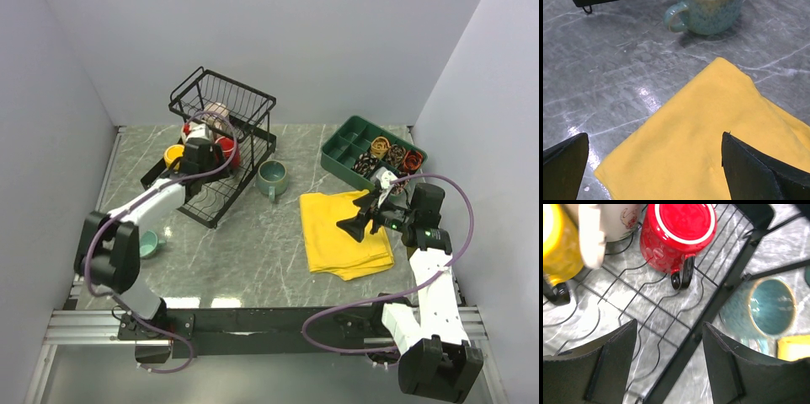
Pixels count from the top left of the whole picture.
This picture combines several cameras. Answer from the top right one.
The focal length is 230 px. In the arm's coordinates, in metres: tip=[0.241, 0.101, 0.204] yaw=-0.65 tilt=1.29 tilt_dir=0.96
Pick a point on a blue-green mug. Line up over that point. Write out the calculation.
Blue-green mug: at (706, 0)
Where the gripper would land: (676, 175)
Error right in the picture ~ 0.055 m
Error up in the picture ~ 0.237 m
Picture right, in the arm's axes = (cos(yaw), sin(yaw)) = (cos(-0.65), sin(-0.65)) = (0.796, -0.605)
Picture up, in the arm's axes = (-sin(yaw), cos(yaw)) = (0.605, 0.796)
Move = error right * picture right + error up * picture up = 0.055 * (0.796, -0.605) + 0.237 * (0.605, 0.796) = (0.187, 0.155) m
Target = tip + move = (0.241, 0.101) + (0.187, 0.155) = (0.428, 0.256) m
Distance to move = sqrt(0.187**2 + 0.155**2) = 0.243 m
Lined up to begin with (within 0.02 m)? 0.243 >= 0.02, so no
